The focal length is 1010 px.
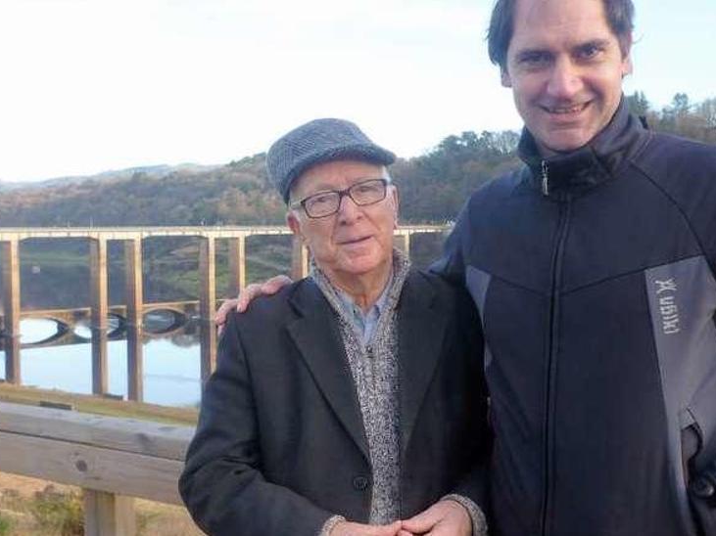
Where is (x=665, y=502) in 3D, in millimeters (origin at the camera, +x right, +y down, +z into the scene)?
(385, 294, 1287)

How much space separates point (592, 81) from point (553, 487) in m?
0.56

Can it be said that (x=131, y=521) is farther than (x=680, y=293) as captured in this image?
Yes

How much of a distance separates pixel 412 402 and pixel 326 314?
0.19m

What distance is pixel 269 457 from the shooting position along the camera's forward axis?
5.04 feet

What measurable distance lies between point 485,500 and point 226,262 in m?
63.7

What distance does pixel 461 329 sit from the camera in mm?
1566

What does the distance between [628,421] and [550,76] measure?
0.49 meters

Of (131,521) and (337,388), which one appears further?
(131,521)

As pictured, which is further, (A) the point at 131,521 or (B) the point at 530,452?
(A) the point at 131,521

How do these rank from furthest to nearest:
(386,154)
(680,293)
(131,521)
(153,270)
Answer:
1. (153,270)
2. (131,521)
3. (386,154)
4. (680,293)

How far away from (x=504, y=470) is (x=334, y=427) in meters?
0.26

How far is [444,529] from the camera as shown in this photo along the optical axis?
1457 millimetres

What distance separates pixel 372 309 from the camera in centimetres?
160

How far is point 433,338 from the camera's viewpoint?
1.54 meters

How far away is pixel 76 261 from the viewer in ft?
248

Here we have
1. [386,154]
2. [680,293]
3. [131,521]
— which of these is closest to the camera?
[680,293]

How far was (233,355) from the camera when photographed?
61.1 inches

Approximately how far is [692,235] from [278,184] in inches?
25.3

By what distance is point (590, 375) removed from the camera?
1.33 meters

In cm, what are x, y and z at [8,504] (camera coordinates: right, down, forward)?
(-184, 124, 525)

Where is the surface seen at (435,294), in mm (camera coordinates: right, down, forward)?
(119, 42, 1570)

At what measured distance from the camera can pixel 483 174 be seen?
132 feet
